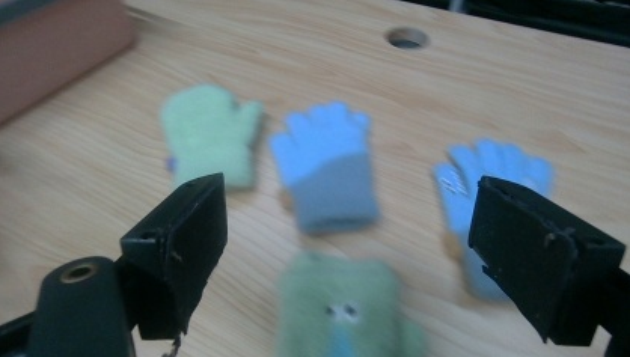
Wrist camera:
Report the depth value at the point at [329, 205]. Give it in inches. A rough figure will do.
I'd estimate 9 inches.
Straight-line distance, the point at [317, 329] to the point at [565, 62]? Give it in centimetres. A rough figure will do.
Straight line: 37 centimetres.
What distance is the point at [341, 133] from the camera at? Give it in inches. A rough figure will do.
About 11 inches from the camera.
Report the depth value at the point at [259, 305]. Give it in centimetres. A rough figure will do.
20 centimetres from the camera.
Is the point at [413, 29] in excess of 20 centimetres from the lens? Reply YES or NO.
YES
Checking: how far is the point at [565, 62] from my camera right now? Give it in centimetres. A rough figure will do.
Maybe 34 centimetres.
